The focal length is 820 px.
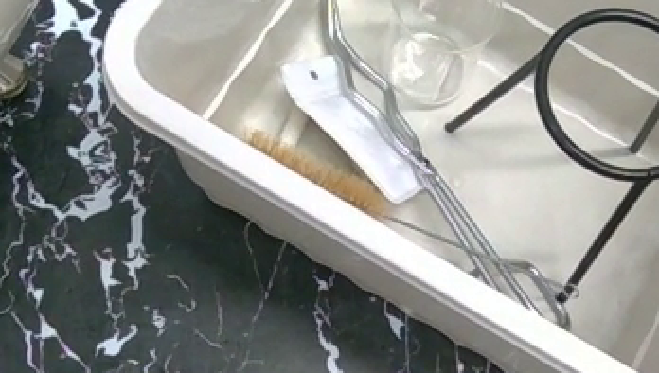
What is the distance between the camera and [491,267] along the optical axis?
44.6 centimetres

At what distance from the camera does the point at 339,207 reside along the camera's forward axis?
30.5cm

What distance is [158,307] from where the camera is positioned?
17.13 inches

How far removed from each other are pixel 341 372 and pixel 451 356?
0.060 m

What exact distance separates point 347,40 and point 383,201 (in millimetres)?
112

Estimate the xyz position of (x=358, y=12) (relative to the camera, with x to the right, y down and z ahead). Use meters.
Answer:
(0.019, -0.102, 0.504)

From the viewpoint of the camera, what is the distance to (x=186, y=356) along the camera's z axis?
1.400 ft

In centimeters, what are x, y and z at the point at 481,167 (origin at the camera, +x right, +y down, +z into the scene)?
(8.9, -1.0, 47.4)

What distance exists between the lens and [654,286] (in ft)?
1.418

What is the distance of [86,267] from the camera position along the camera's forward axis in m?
0.441

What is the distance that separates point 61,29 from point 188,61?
141 mm

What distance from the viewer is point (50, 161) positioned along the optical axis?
461 mm

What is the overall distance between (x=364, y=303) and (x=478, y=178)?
99 mm

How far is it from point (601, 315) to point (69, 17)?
0.345 m

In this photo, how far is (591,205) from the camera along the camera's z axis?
46.9cm

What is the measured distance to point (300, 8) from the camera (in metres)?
0.474

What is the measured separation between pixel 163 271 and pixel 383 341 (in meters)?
0.123

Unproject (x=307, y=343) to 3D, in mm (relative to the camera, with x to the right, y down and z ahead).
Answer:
(-11, 84, 433)
